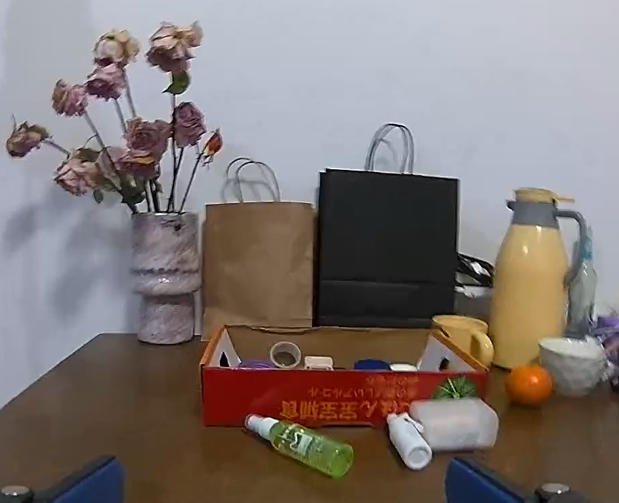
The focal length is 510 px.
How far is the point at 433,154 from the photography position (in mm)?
1018

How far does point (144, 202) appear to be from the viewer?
0.903 m

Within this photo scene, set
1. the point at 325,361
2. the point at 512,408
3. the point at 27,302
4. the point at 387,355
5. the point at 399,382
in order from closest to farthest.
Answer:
the point at 399,382, the point at 512,408, the point at 325,361, the point at 387,355, the point at 27,302

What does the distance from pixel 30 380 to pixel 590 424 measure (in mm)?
1092

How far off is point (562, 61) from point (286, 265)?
31.71 inches

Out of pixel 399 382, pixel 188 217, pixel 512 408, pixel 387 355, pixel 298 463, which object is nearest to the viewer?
pixel 298 463

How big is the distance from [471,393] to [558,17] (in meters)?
0.968

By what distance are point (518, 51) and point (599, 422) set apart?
0.820 m

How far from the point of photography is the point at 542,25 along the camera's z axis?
101.8 centimetres

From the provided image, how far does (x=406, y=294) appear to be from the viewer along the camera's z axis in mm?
910

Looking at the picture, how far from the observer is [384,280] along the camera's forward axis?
90.8 cm

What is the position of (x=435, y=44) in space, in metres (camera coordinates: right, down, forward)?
(0.268, -0.453, 1.005)

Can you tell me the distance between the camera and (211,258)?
96.2cm

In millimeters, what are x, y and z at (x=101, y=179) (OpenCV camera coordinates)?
(-359, -136, 830)

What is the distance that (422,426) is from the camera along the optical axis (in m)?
0.486

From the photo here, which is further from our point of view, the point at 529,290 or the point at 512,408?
the point at 529,290

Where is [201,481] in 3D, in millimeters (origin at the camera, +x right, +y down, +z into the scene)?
(-96, 203, 410)

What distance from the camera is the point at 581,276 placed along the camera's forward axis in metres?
1.005

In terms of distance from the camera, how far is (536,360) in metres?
0.792

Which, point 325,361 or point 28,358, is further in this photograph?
point 28,358

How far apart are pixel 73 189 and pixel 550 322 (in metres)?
0.830

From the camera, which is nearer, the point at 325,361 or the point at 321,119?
the point at 325,361

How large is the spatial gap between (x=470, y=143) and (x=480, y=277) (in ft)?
0.960
